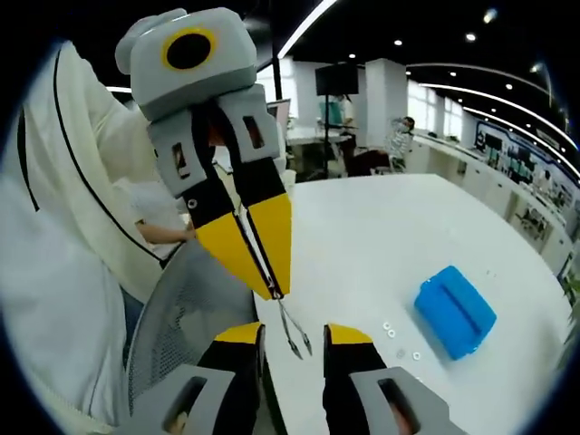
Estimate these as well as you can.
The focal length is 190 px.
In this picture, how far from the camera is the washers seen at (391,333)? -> 0.260 m
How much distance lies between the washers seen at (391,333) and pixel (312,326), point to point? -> 0.136 m
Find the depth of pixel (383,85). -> 2.663 m
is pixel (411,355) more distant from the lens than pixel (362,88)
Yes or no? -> No
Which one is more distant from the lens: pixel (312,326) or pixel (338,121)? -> Pixel (338,121)
